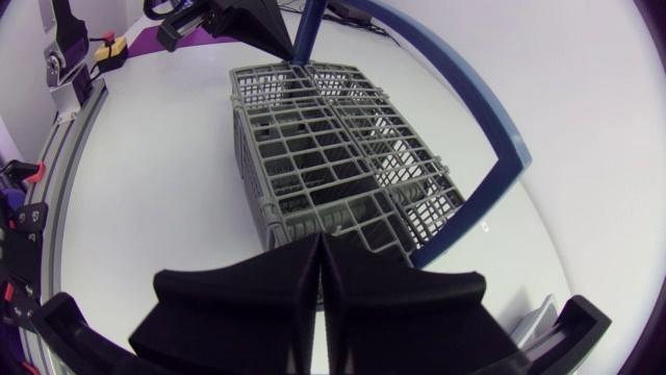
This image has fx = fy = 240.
**Work out how far point (281,253) is from the camera's viewpoint. [cm] Round it. Say it as you would aloud.**
Seven centimetres.

**What distance is point (313,359) from the camera at (cm)? Round it. Say it as you would aloud.**
Seventeen centimetres.

**What's the depth of point (505,182) in this frame (cm)? Round it. Say it as you would aloud.**
Seven centimetres.

**From the camera, how far is point (145,185) (cm)? Round it. Say it as you would aloud.**
Twenty-three centimetres.

**How far do you reckon point (248,147) is from point (226,22) (cm)? Round it. Say it as you would aloud.**
Twelve centimetres.

